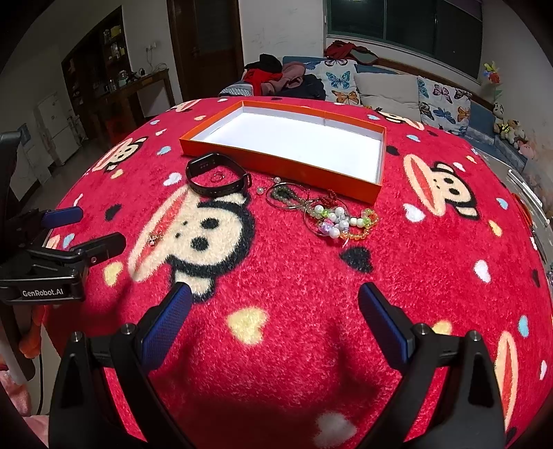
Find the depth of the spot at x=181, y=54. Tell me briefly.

164.9 centimeters, roughly.

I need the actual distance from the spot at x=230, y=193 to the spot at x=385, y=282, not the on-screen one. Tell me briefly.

roughly 19.3 centimeters

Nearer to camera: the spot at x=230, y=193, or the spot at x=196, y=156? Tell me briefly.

Should be the spot at x=230, y=193.

